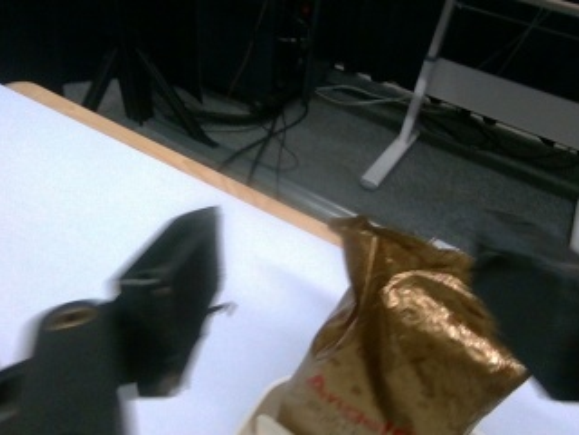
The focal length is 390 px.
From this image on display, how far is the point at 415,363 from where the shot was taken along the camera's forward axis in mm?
155

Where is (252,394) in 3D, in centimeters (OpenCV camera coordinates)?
(-2.6, 12.6, 28.2)

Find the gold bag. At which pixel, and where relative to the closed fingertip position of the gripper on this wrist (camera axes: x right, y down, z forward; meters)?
(404, 354), offset (0.032, 0.048, 0.044)

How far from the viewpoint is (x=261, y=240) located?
0.389 metres

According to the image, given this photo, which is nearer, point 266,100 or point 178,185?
point 178,185

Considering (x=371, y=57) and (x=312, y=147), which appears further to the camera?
(x=371, y=57)

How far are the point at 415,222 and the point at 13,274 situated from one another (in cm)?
124.9

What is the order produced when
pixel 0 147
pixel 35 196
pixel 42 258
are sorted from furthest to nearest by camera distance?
pixel 0 147
pixel 35 196
pixel 42 258

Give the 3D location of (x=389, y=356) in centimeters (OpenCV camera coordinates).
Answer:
(4.1, 5.6, 15.9)

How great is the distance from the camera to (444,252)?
0.153 m

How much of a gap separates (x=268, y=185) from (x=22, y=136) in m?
1.003

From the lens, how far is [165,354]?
2.80 inches

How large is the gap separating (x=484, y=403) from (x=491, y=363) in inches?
0.77

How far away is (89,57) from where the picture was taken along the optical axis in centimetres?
142.7

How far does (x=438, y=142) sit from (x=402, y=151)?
0.255 meters

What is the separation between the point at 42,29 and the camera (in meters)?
1.255

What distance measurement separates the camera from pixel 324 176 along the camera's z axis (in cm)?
151.2

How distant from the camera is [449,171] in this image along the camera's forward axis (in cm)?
162.5
